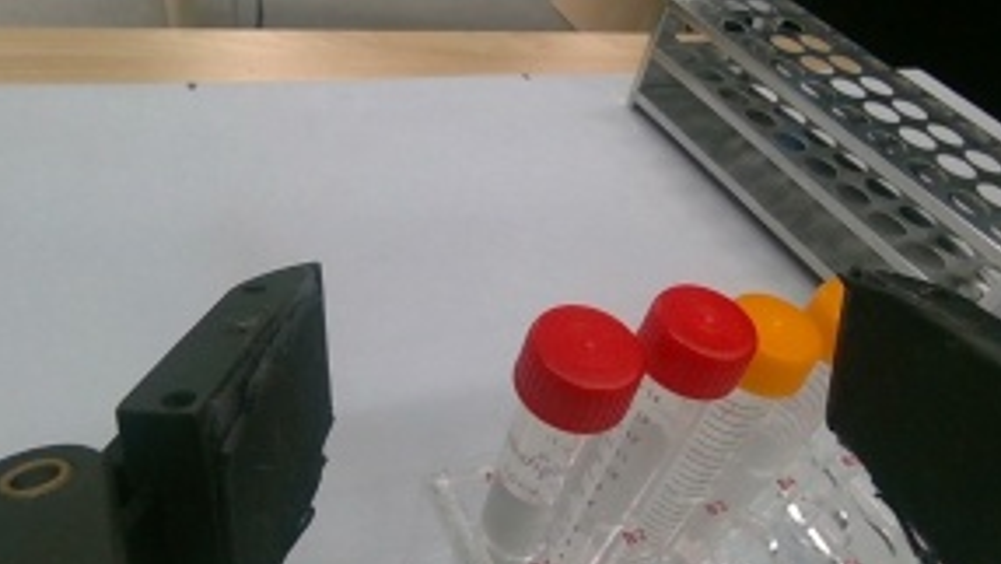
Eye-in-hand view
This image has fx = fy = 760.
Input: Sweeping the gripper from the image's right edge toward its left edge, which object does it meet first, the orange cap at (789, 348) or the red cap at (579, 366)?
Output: the orange cap
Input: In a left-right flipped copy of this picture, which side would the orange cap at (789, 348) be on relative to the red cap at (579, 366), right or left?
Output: left
